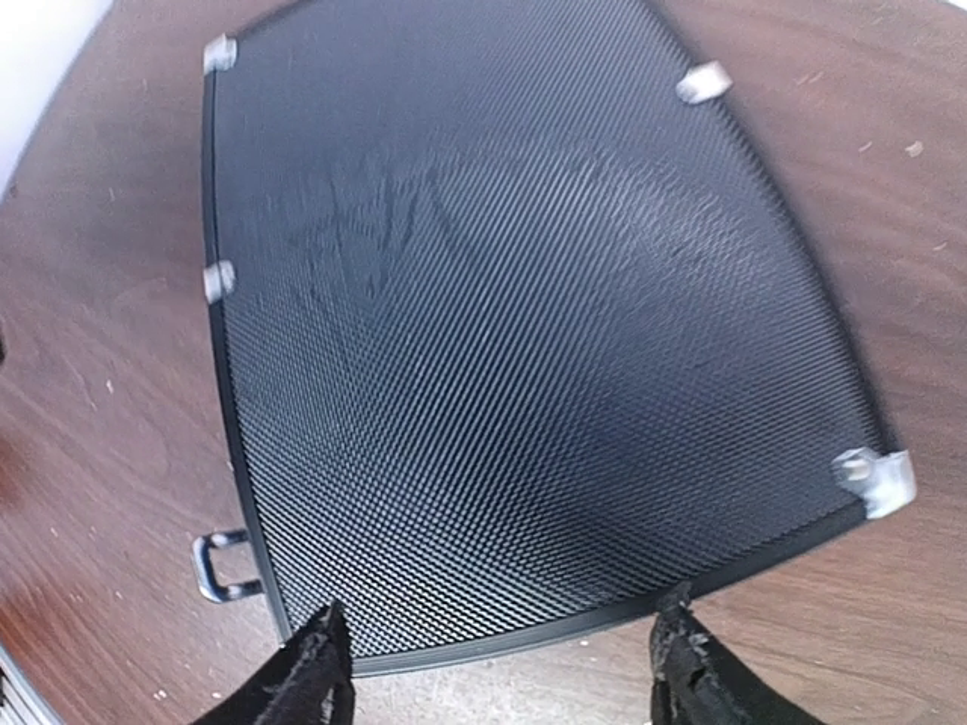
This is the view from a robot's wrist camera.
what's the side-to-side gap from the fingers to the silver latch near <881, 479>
right 11.0cm
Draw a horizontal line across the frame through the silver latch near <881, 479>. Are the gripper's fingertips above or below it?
below
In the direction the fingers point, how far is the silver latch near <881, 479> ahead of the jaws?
2.9cm
